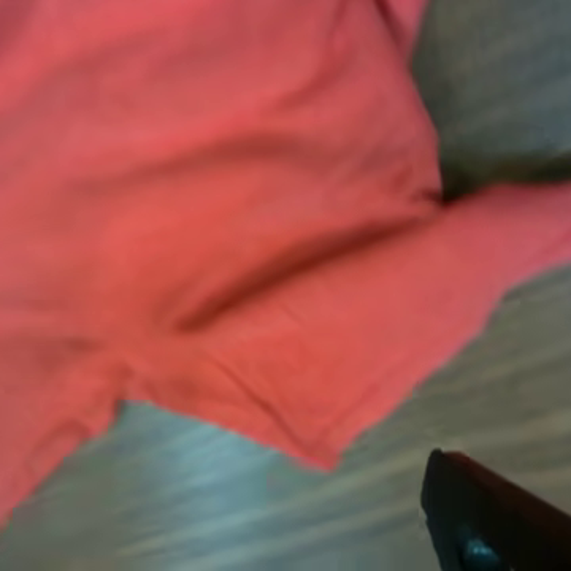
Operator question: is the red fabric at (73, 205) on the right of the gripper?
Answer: no
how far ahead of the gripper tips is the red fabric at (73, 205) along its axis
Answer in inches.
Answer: 6.2 inches ahead.
